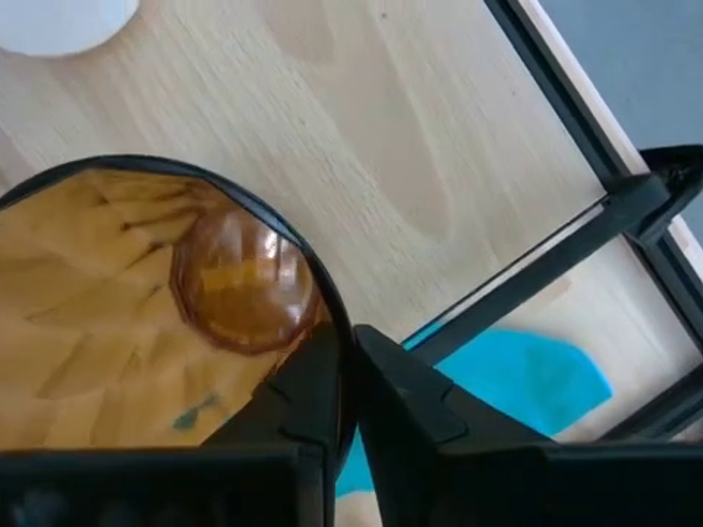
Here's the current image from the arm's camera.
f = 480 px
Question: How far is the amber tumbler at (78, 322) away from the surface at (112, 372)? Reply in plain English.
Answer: They're about 1.4 cm apart.

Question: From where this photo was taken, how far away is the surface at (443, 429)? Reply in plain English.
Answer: I'd estimate 6.5 cm.

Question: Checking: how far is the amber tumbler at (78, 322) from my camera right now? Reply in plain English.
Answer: Roughly 10.8 cm from the viewpoint.

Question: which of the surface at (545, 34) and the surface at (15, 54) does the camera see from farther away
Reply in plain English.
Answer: Farther: the surface at (545, 34)

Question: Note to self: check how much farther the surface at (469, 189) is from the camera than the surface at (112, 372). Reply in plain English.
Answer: Depth difference is 10.4 cm.

